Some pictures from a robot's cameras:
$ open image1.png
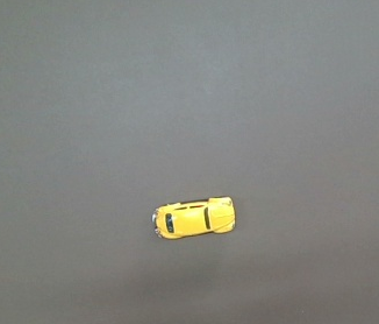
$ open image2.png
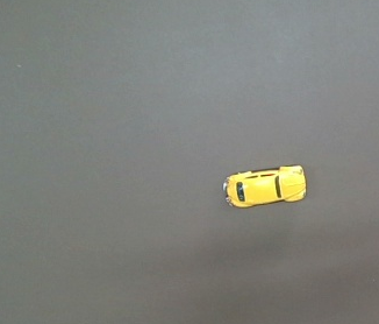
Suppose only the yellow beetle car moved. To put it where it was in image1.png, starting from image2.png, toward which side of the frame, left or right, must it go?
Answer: left
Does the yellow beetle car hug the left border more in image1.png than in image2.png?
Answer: yes
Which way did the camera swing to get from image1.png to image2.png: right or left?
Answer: left
